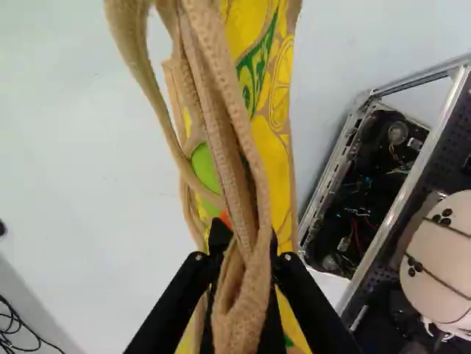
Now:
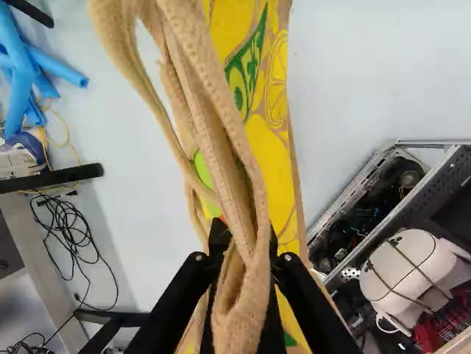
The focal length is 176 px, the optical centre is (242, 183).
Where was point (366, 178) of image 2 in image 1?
[347, 145]
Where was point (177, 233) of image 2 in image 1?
[134, 280]
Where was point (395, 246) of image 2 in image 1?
[448, 226]
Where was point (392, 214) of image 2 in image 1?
[413, 179]
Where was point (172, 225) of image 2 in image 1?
[123, 272]
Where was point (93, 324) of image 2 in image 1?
out of view
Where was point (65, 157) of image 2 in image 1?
out of view
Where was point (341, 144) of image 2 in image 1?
[307, 114]
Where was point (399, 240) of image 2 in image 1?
[450, 215]
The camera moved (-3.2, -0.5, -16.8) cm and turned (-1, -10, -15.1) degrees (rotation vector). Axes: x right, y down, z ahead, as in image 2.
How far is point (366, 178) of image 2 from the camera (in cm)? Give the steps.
In image 1: (347, 145)
Lens distortion: small
Corrected for the turn = (347, 145) rotated by (1, 10, 15.1) degrees = (402, 173)
Disparity in x = 402 - 366 = 36 px
Pixels from centre = 402 - 242 = 160 px
Depth = (focal length * move right - pixels from centre * move ahead) / disparity = (176 * (-3.2) - 160 * (-16.8)) / 36 = (-563.2 - (-2688)) / 36 = 2124.8 / 36 = 59.0 cm
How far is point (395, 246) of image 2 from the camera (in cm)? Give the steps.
In image 1: (448, 226)
Lens distortion: too large to triangulate
Estimated depth ≈ 32.4 cm
